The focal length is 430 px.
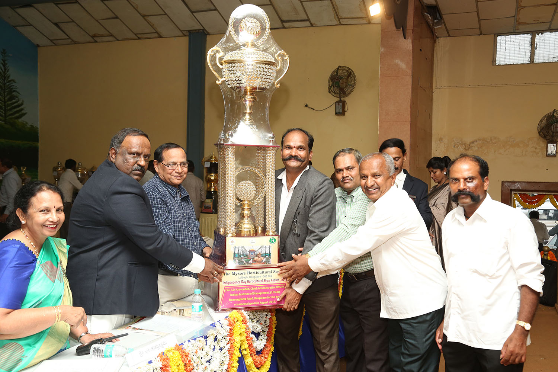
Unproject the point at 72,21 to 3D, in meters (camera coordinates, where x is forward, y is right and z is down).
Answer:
(7.88, -3.78, -3.01)

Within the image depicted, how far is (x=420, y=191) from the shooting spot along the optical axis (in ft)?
10.8

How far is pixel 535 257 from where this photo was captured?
184 cm

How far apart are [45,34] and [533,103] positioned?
354 inches

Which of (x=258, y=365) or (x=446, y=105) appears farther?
(x=446, y=105)

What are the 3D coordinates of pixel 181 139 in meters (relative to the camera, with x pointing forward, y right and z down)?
(8.18, -1.85, -0.88)

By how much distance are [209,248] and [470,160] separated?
153cm

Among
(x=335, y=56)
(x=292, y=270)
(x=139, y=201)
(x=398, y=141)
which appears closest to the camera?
(x=139, y=201)

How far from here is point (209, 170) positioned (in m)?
7.41

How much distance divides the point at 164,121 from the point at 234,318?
21.4 ft

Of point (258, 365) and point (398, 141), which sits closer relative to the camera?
point (258, 365)

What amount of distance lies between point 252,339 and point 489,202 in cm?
142

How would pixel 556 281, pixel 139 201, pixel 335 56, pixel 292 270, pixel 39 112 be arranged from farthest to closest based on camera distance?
pixel 39 112
pixel 335 56
pixel 556 281
pixel 292 270
pixel 139 201

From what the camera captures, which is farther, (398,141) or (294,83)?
(294,83)

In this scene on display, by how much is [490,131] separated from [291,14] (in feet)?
12.7

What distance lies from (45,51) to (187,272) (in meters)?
8.29

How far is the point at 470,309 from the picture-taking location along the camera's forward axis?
6.54 ft

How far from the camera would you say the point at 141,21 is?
7676 mm

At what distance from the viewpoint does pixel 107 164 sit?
2.10m

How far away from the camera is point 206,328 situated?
209 centimetres

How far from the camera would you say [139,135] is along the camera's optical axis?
7.23 feet

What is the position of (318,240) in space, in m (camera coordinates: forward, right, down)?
(2.51, 0.23, 0.32)

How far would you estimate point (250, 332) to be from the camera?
2369 millimetres
